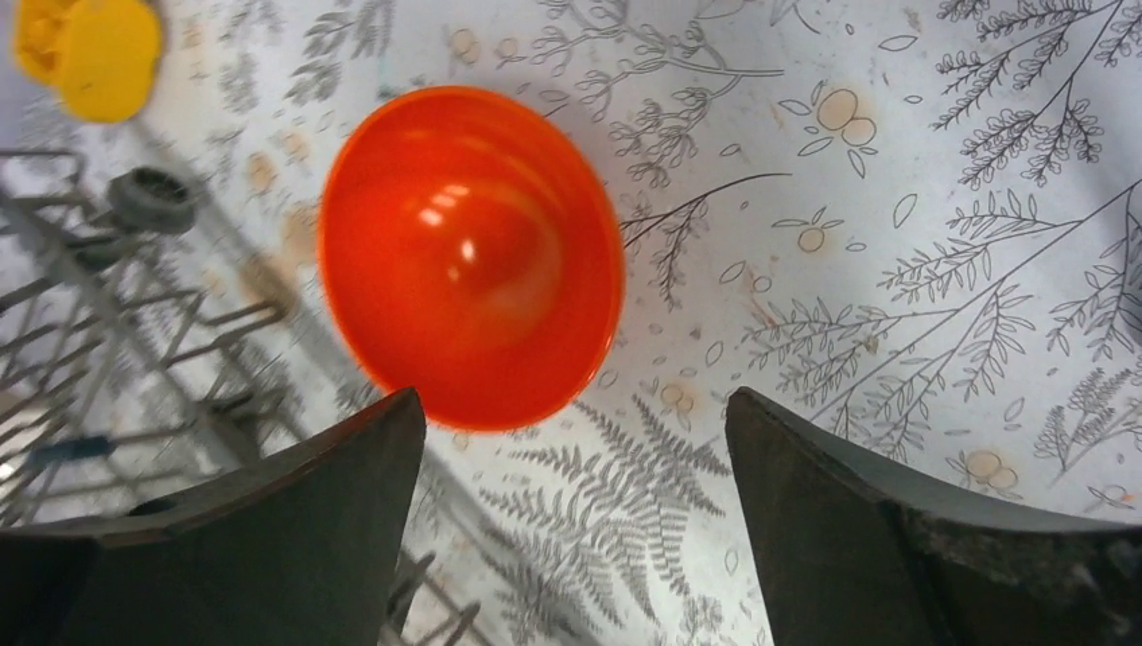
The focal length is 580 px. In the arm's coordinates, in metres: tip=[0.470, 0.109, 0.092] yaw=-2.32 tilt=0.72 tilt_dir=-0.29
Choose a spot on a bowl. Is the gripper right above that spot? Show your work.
Bowl: pixel (469, 242)
Going straight down, the gripper lands at: (657, 326)
Error right in the image ~ -0.064 m
Error up in the image ~ 0.033 m
Image right, in the arm's axes = (cos(yaw), sin(yaw)) = (cos(-2.32), sin(-2.32)) = (-0.681, -0.732)
Image up, in the arm's axes = (-sin(yaw), cos(yaw)) = (0.732, -0.681)
Move = error right * image right + error up * image up = -0.064 * (-0.681, -0.732) + 0.033 * (0.732, -0.681) = (0.068, 0.024) m
Target = tip + move = (0.470, 0.109) + (0.068, 0.024) = (0.538, 0.133) m
Distance to move = sqrt(0.068**2 + 0.024**2) = 0.072 m
Lined up (within 0.02 m)? 0.072 >= 0.02, so no
